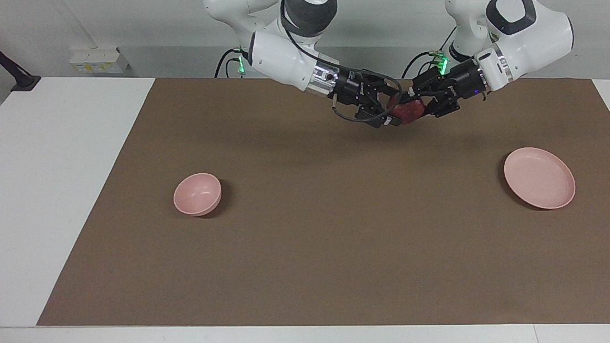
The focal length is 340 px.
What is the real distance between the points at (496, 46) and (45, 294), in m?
1.144
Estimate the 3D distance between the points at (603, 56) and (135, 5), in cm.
256.2
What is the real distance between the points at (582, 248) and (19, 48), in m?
2.712
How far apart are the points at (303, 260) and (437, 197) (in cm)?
40.3
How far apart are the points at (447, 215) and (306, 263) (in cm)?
39.3
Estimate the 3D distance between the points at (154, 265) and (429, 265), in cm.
68.1
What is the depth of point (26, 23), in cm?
174.2
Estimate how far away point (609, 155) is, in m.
1.058
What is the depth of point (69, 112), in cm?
112.6
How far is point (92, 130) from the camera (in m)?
1.086
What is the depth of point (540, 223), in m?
0.921
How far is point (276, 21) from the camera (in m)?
0.703
